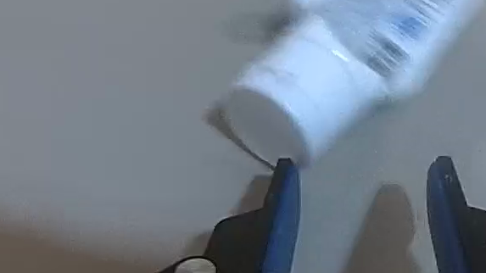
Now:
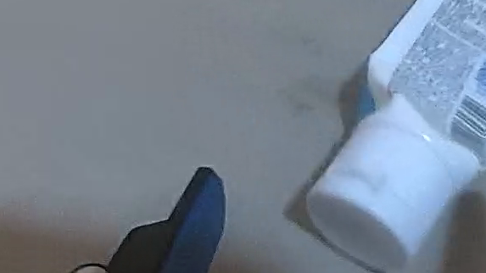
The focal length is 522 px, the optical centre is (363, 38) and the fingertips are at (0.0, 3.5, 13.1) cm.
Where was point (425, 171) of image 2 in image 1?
[332, 79]
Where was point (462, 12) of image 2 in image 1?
out of view
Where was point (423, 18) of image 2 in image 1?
out of view
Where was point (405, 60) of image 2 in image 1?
out of view
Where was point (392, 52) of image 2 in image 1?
out of view
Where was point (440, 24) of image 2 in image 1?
out of view
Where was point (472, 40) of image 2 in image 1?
out of view
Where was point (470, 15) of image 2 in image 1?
out of view
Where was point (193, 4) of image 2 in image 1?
out of view
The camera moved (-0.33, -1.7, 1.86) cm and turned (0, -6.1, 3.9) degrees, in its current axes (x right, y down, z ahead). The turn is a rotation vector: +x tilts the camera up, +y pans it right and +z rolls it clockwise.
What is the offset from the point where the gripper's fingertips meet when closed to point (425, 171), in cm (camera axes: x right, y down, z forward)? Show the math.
In image 1: (332, 79)
Lens distortion: small
Without the rotation = (332, 79) rotated by (0, 6.1, -3.9) degrees = (390, 79)
Parallax in y = 79 - 171 = -92 px
Pixels from centre = 79 - 38 = 41 px
Depth = (focal length * move down - pixels from centre * move ahead) / parallax = (522 * (-1.7) - 41 * 1.86) / (-92) = (-887.4 - 76.26) / (-92) = -963.66 / (-92) = 10.5 cm
Right of the camera = (x - centre x) * depth / focal length = (425 - 363) * 10.5 / 522 = 1.2 cm
Down from the camera = (y - centre y) * depth / focal length = (171 - 38) * 10.5 / 522 = 2.7 cm
Offset = (right, down, depth) - fingertips = (1.2, 2.7, 10.5) - (0.0, 3.5, 13.1) = (1.2, -0.8, -2.6) cm
Between the fingers? maybe
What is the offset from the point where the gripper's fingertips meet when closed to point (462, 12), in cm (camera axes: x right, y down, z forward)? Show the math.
In image 1: out of view, so can't triangulate
Estimated depth: about 16.2 cm
Right of the camera = (x - centre x) * depth / focal length = (462 - 363) * 16.2 / 522 = 3.1 cm
Down from the camera = (y - centre y) * depth / focal length = (12 - 38) * 16.2 / 522 = -0.8 cm
Offset = (right, down, depth) - fingertips = (3.1, -0.8, 16.2) - (0.0, 3.5, 13.1) = (3.1, -4.3, 3.1) cm
Between the fingers? no
